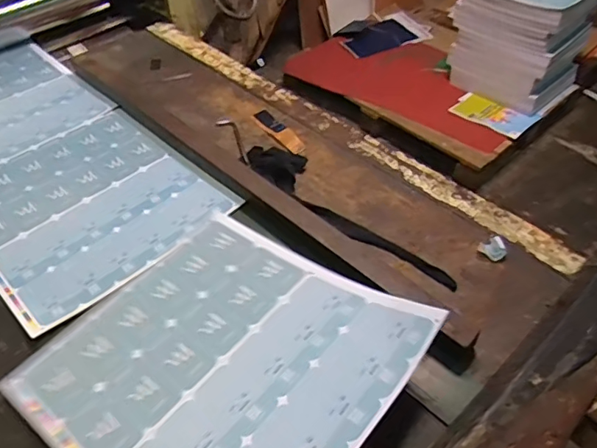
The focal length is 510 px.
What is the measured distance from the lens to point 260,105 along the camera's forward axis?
104.5 centimetres

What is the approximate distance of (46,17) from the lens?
123.6cm

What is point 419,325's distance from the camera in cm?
57.6

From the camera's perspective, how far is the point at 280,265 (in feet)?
2.318

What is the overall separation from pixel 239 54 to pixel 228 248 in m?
2.192

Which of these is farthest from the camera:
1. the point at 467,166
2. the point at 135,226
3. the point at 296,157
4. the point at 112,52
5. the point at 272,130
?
the point at 467,166

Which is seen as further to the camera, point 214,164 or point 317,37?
point 317,37

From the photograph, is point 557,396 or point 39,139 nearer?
point 557,396

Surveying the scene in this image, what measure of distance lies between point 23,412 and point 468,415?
0.509 meters

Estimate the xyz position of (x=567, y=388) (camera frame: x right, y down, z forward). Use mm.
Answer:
(320, 195, 608)

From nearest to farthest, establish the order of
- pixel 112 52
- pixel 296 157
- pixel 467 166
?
1. pixel 296 157
2. pixel 112 52
3. pixel 467 166

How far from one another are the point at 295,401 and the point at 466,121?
1802mm

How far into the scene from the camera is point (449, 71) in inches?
95.61

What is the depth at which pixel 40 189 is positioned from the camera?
882mm

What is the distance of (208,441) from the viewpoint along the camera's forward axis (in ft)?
1.748

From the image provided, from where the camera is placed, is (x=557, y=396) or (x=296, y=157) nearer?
(x=557, y=396)

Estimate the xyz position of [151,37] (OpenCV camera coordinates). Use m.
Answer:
(-0.358, -0.452, 1.255)

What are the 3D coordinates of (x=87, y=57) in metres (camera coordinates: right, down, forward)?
(-0.457, -0.361, 1.121)

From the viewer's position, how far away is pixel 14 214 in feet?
2.749

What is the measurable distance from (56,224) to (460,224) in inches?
25.26

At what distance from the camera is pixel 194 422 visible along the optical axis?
0.553 metres

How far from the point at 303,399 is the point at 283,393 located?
0.024 meters

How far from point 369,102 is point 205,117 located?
134.1 centimetres
